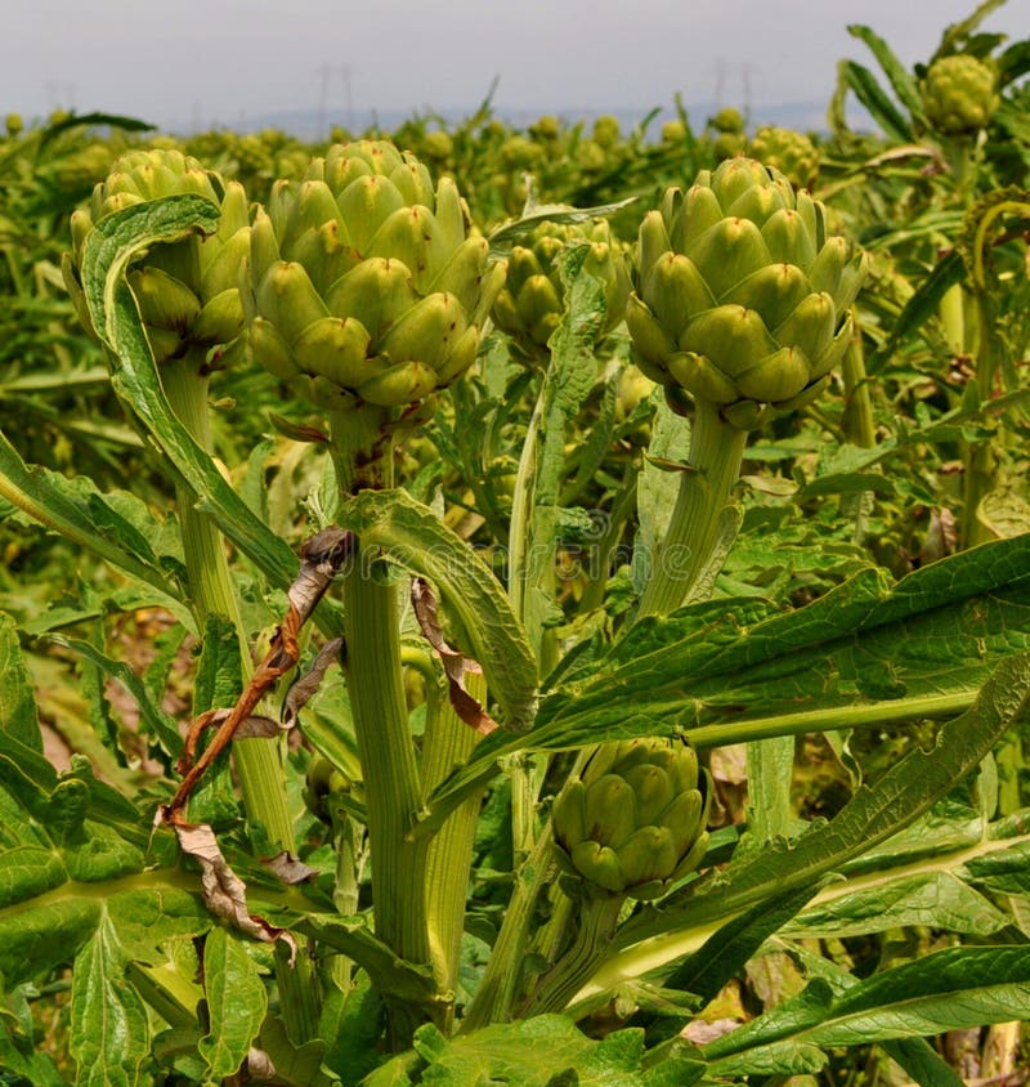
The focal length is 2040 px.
Query: wondering how long the artichoke stalk at 375,372 is
Result: 352 mm
Query: What is the real-world size of the thick green stem at 381,720 at its longest?
Result: 263 mm
Query: Give me the width of the thick green stem at 381,720, please.
Result: 22 mm
Query: At what distance from the camera does the artichoke stalk at 375,372 appear?
Result: 791 mm
Query: is the green artichoke at 367,280 over 46 mm wide
Return a boolean.
Result: True
